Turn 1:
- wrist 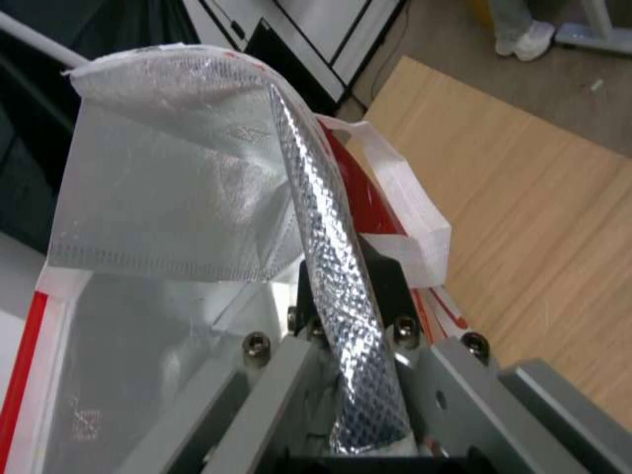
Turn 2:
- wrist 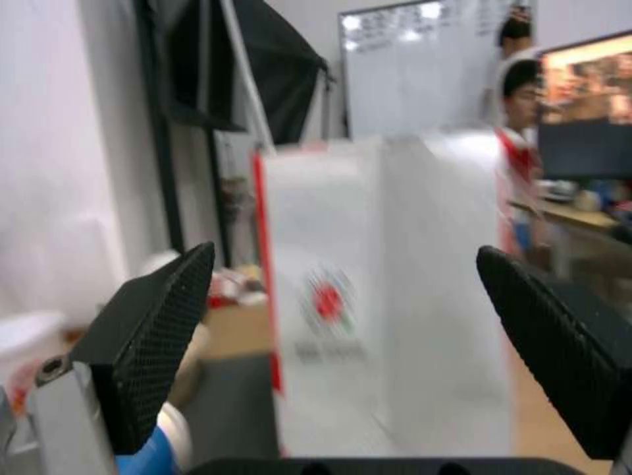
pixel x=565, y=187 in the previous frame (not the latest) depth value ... 0.29 meters.
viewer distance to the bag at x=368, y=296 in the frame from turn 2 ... 0.25 meters.
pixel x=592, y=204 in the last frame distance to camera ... 1.09 meters.
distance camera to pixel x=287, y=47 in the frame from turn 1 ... 2.46 meters.
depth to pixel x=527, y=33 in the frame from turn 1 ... 1.34 meters.
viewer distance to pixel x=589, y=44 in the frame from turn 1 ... 1.13 meters.
